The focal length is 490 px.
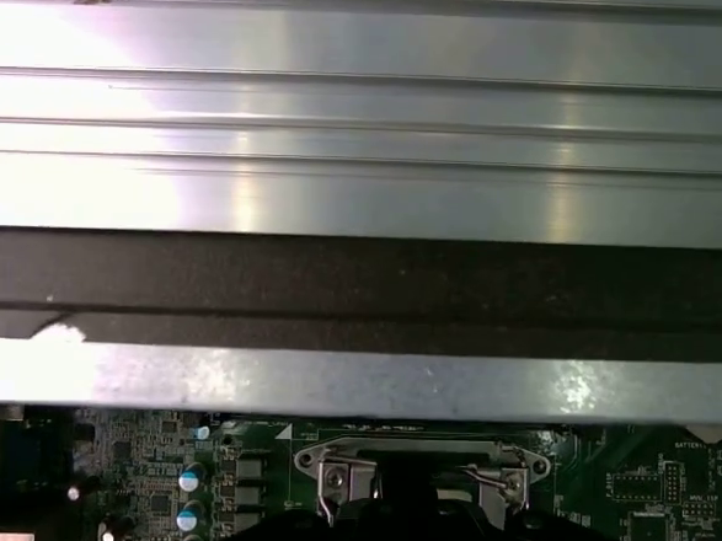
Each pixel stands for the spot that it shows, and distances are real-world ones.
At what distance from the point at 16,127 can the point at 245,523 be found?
0.210 meters

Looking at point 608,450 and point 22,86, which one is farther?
point 22,86

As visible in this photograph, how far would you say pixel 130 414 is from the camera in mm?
198

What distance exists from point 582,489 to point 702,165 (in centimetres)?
15.9

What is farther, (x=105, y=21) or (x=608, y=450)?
(x=105, y=21)

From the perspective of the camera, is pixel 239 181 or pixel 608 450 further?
pixel 239 181

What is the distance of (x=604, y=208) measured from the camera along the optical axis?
225 millimetres

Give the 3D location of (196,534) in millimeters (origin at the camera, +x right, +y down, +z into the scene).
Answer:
(-66, 106, 195)

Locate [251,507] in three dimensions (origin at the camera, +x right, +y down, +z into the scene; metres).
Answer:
(-0.043, 0.094, 0.193)

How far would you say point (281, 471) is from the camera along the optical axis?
196 millimetres

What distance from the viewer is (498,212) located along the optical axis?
22.7 centimetres

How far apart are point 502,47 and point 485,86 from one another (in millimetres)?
21

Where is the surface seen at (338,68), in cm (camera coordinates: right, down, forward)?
(-1.1, -9.7, 23.3)

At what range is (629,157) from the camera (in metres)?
0.227

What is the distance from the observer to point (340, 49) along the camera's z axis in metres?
0.233

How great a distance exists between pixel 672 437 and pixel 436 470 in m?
0.098

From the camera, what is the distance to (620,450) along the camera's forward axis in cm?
19.5

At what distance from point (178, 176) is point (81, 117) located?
5.6 centimetres

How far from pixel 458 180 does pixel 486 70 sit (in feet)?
0.180

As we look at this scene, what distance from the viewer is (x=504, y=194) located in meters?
0.228

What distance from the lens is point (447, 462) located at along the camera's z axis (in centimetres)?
19.4
